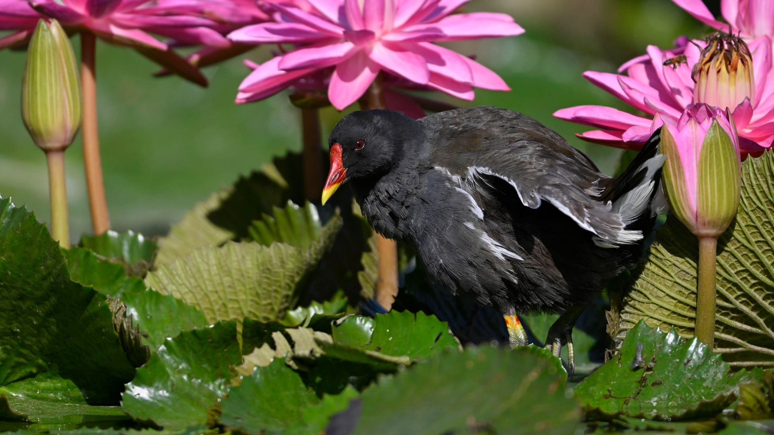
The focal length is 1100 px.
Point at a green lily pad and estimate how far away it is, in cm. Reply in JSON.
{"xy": [474, 395], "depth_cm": 60.3}
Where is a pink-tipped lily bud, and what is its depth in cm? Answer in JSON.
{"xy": [702, 168], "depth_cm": 68.0}
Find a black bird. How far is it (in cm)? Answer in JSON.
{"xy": [499, 206], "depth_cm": 77.6}
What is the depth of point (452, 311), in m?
0.867
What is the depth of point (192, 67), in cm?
96.4
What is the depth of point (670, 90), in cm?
77.1
